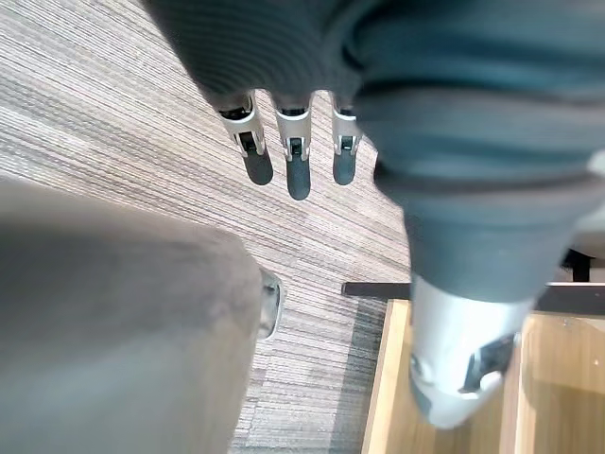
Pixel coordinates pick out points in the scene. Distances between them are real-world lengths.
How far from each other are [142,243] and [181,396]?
5.8cm

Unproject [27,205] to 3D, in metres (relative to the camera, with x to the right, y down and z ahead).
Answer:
(-0.093, -0.009, 0.093)

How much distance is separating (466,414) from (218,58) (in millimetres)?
102

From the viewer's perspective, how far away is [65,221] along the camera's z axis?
85mm

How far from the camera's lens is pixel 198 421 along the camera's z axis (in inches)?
4.28

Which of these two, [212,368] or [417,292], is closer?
[417,292]

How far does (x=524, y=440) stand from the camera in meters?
0.22

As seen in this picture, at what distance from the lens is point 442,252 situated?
0.06 meters

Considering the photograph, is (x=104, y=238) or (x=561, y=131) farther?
(x=104, y=238)

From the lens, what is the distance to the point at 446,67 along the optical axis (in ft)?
0.13

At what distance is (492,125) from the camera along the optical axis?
0.04 meters

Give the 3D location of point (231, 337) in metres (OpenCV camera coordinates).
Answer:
(-0.037, 0.047, 0.131)

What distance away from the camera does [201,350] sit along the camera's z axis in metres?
0.11

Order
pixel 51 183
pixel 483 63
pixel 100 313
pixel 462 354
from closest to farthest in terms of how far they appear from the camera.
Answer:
pixel 483 63
pixel 462 354
pixel 100 313
pixel 51 183

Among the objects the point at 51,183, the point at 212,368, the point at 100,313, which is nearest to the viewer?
the point at 100,313

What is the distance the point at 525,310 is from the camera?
0.06m

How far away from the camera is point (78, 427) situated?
0.07 meters

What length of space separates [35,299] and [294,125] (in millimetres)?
109

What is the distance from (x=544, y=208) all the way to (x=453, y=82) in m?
0.03

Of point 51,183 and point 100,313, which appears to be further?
point 51,183

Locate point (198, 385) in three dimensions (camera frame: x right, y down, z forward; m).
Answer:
(-0.043, 0.057, 0.107)

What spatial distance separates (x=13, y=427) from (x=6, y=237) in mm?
51

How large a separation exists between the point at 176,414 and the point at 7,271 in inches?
2.56
